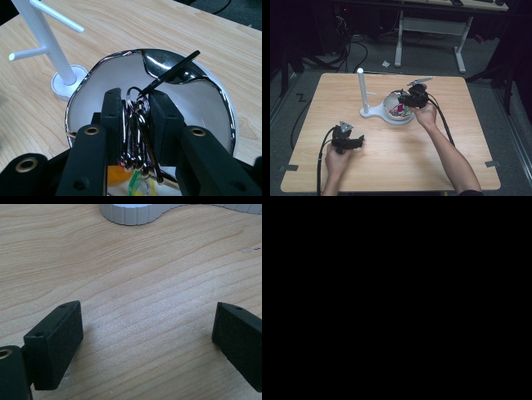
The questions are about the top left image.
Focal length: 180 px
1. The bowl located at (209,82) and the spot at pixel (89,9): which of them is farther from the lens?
The farther one is the spot at pixel (89,9).
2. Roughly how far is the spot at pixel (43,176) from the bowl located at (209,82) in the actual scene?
About 0.111m, straight-line.
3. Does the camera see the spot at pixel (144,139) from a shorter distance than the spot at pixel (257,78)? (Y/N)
Y
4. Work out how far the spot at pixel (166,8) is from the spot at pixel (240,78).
Close to 0.191m.
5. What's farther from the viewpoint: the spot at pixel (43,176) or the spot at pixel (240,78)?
It's the spot at pixel (240,78).
